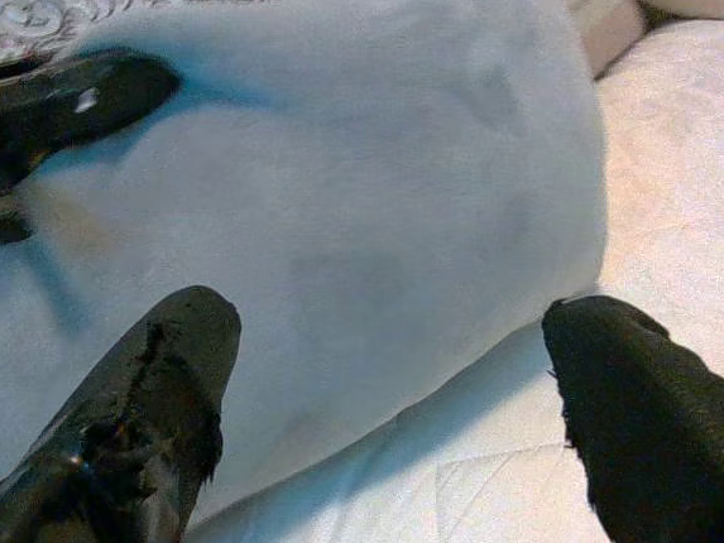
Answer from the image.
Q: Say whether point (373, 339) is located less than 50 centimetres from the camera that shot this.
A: yes
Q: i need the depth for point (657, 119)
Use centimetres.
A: 59.7
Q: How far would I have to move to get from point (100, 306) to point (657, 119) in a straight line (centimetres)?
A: 62.5
